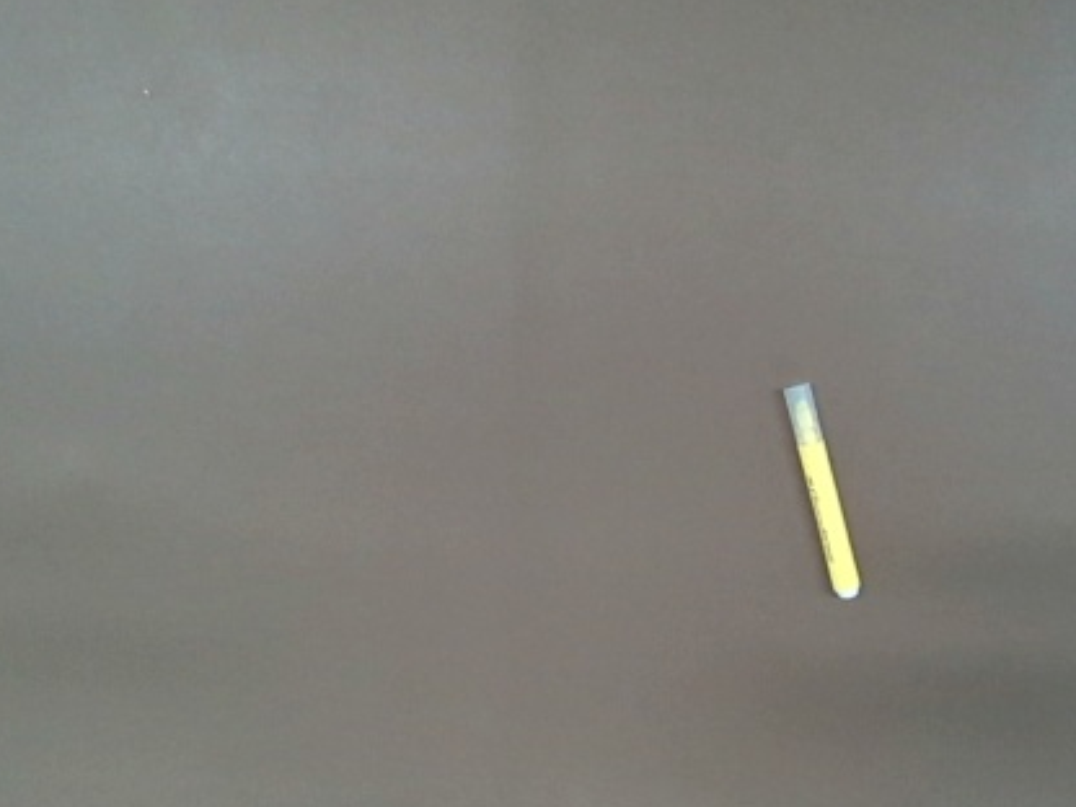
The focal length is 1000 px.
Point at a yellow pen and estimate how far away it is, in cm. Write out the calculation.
Location: (821, 490)
Opposite edges: (794, 384), (850, 599)
Size in pixels = √((850 − 794)² + (599 − 384)²) = 222 px
True size ≈ 13.4 cm
Distance from the camera = focal length × true size / size in pixels = 1000 × 13.4 / 222 = 60.4 cm
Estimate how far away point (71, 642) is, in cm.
63.6
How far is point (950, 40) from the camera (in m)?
0.544
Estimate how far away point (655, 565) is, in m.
0.608
